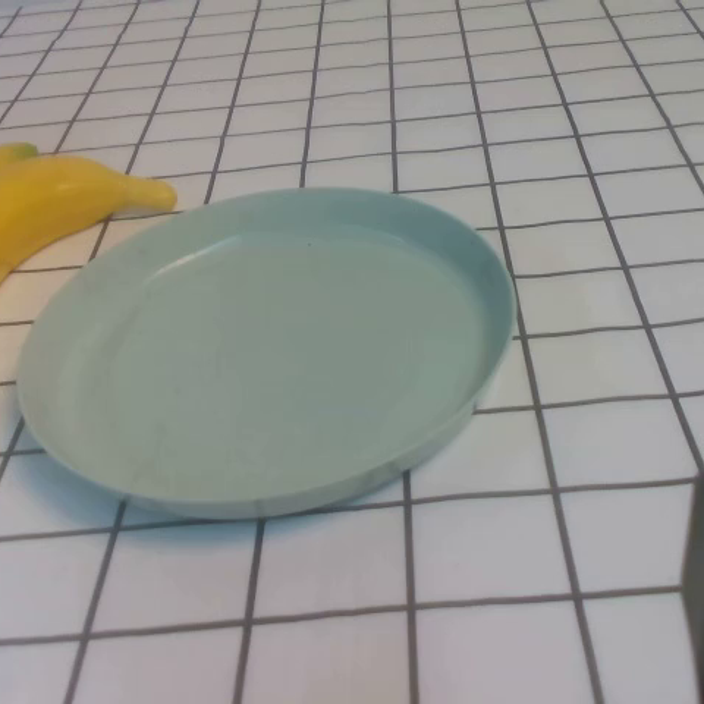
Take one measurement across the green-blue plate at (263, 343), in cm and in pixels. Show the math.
Real span: about 18.7 cm
Edges: (20, 404), (515, 305)
Apparent span = sqrt((515 - 20)^2 + (404 - 305)^2) = 505 px
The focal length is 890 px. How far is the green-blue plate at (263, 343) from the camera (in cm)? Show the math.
Depth = focal length * real span / apparent span = 890 * 18.7 / 505 = 33.0 cm
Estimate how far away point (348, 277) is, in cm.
39.1
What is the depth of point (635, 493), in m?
0.292
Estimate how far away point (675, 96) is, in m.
0.494
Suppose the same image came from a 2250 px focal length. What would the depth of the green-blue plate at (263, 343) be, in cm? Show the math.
Depth = focal length * real span / apparent span = 2250 * 18.7 / 505 = 83.3 cm
